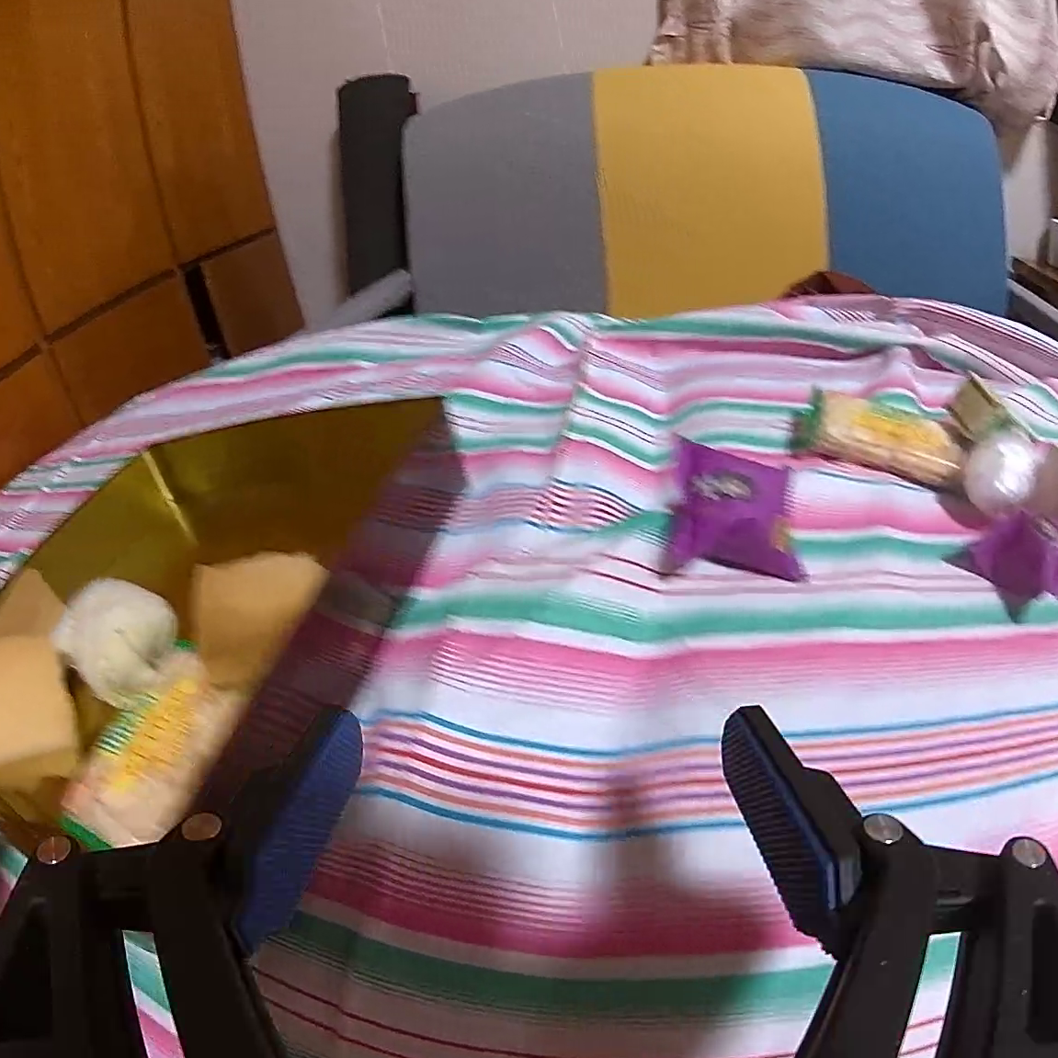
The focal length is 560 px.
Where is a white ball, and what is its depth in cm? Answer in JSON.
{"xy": [1004, 471], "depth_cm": 21.1}
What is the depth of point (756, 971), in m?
0.11
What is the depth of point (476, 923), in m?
0.13
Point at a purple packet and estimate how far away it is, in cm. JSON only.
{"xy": [733, 512], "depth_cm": 20.9}
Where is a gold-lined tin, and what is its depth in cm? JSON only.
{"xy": [296, 466], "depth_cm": 33.4}
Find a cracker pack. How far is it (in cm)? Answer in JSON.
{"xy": [875, 434], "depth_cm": 26.4}
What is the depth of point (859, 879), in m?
0.06
